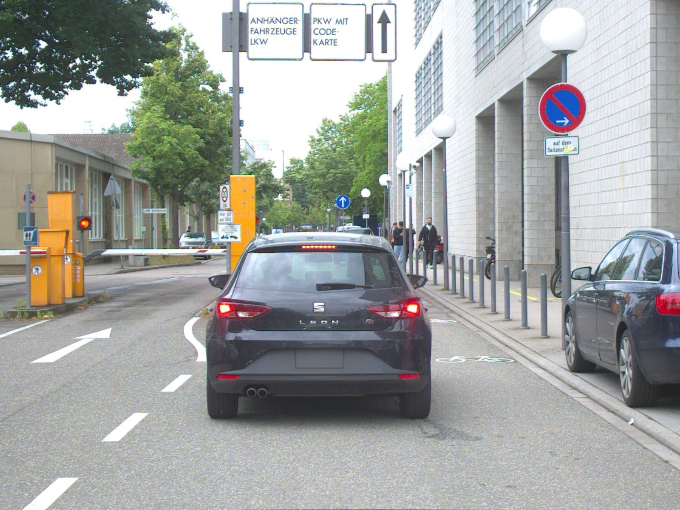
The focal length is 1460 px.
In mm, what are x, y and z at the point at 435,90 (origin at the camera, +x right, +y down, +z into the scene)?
(4269, -7313, 65153)

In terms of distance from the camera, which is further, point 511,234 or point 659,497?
point 511,234

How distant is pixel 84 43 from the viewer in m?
40.5

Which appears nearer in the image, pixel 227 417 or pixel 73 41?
pixel 227 417

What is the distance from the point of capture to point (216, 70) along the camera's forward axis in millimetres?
69445

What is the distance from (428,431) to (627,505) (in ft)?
10.2

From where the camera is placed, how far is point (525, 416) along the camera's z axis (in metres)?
11.8

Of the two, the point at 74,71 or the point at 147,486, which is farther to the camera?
the point at 74,71

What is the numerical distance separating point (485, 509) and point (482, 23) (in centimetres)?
3828

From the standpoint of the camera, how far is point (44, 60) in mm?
41374

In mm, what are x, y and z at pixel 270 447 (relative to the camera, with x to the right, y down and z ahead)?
(-482, 1317, 10055)

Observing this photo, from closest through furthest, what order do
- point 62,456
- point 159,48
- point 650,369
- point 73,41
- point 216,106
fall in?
1. point 62,456
2. point 650,369
3. point 159,48
4. point 73,41
5. point 216,106

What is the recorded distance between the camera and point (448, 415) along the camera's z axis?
11.8 m

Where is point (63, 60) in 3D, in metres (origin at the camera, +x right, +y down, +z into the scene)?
(-7.80, -5.44, 41.17)

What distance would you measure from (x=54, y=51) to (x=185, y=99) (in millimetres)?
27517

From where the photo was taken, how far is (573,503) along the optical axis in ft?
26.7

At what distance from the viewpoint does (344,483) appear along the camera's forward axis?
8.75 metres

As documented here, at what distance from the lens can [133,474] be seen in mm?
9022

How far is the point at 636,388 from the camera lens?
11883 millimetres

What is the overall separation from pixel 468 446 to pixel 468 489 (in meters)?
1.61

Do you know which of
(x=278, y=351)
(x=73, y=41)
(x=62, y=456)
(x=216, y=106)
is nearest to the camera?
(x=62, y=456)

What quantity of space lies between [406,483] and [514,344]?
10334mm

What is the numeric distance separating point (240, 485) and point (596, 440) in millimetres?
3084
